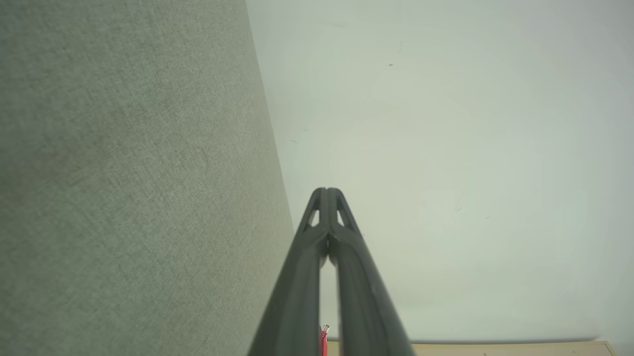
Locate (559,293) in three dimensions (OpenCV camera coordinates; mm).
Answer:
(902, 395, 843)

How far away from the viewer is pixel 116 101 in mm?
132

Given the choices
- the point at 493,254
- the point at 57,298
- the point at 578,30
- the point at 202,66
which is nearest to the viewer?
the point at 57,298

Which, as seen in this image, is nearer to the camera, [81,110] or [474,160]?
[81,110]

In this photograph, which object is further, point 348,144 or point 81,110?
point 348,144

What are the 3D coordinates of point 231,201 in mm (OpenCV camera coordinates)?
(-94, 15, 259)

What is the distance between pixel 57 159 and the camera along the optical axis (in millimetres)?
105

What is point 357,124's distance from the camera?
2.031 feet

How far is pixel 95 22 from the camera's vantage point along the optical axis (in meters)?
0.12

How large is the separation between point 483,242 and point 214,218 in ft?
3.04

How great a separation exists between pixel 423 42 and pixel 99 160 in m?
0.60

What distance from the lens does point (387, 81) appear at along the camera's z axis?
1.827 ft

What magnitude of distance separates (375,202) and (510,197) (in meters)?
0.41

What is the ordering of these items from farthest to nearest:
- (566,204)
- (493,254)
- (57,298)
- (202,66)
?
(493,254)
(566,204)
(202,66)
(57,298)

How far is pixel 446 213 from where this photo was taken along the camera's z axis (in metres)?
0.77

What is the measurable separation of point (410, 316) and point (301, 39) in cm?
118.4

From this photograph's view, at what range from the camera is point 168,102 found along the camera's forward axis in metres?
0.17

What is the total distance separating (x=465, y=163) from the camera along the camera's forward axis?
0.67 meters

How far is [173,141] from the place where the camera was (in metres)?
0.17

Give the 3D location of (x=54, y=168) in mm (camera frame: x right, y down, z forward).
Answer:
(-123, -9, 104)

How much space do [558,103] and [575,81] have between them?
0.178 feet

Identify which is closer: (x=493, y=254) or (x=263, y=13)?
(x=263, y=13)
